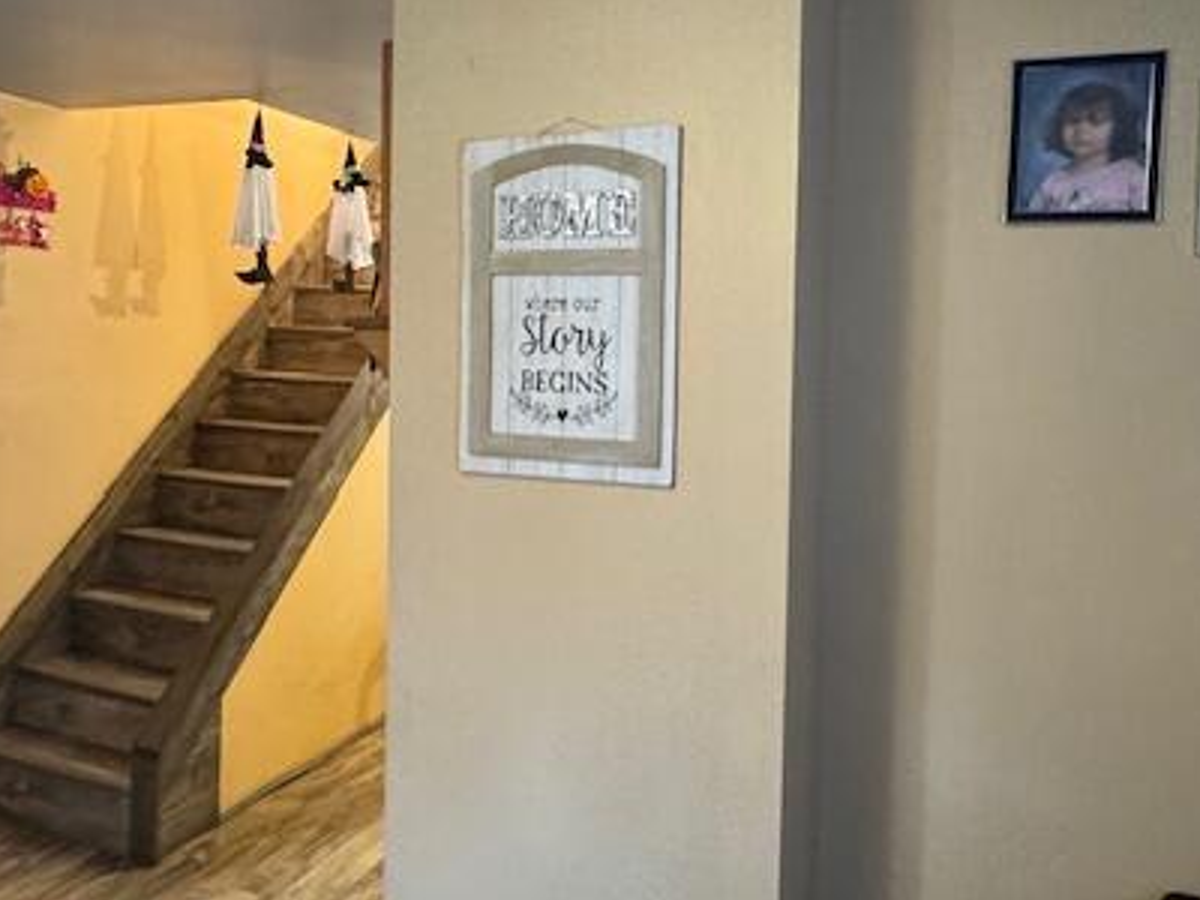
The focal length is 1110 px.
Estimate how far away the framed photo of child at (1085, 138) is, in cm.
178.8
